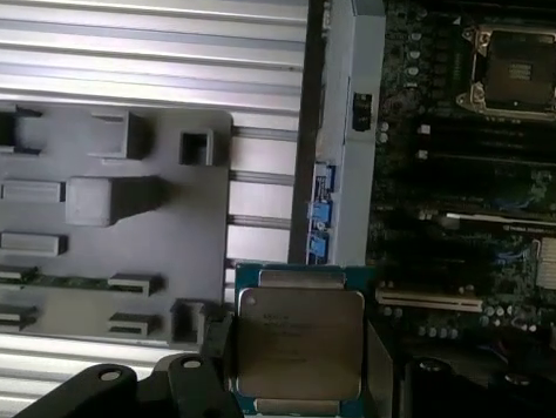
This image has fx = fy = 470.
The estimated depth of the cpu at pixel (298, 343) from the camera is 16.0 centimeters.
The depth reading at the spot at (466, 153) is 39.0 centimeters.
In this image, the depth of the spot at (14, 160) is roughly 40.3 centimeters.
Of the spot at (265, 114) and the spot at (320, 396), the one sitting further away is the spot at (265, 114).
